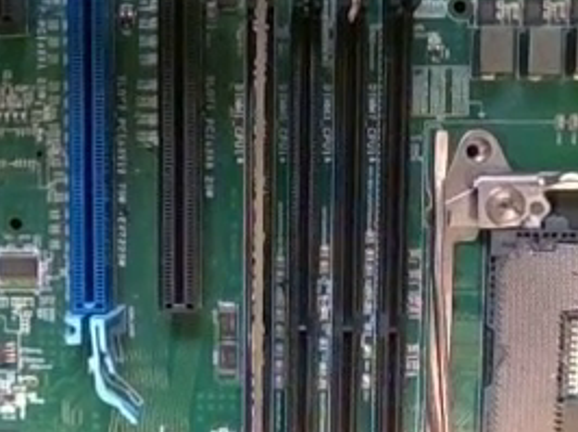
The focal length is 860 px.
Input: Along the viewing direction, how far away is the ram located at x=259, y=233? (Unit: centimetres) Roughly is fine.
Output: 20 centimetres.
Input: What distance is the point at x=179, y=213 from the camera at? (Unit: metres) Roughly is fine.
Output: 0.20 metres.
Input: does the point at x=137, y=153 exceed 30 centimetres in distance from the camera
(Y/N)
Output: N.
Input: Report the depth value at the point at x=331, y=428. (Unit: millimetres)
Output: 199 millimetres.
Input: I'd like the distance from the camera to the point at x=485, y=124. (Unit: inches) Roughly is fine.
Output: 8 inches.
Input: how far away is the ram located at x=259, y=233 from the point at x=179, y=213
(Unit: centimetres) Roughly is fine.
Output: 2 centimetres.
